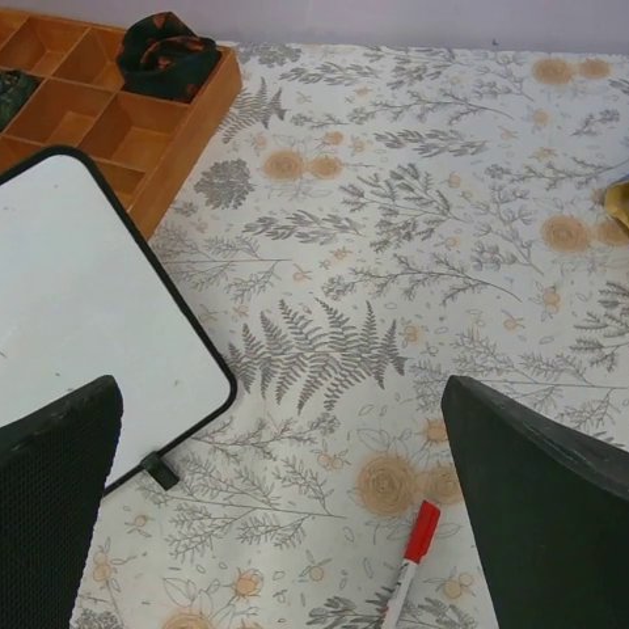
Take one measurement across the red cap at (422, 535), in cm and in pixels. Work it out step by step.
Actual span ≈ 3.8 cm
Endpoints: (413, 561), (433, 505)
Apparent span = √((433 - 413)² + (561 - 505)²) = 59 px
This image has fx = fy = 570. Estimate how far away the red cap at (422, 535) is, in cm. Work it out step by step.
Distance from the camera = focal length · actual span / apparent span = 570 · 3.8 / 59 = 36.7 cm
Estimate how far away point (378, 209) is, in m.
0.51
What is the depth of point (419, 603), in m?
0.37
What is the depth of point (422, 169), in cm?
52.8
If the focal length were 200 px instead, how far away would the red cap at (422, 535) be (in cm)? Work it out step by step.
Distance from the camera = focal length · actual span / apparent span = 200 · 3.8 / 59 = 12.9 cm
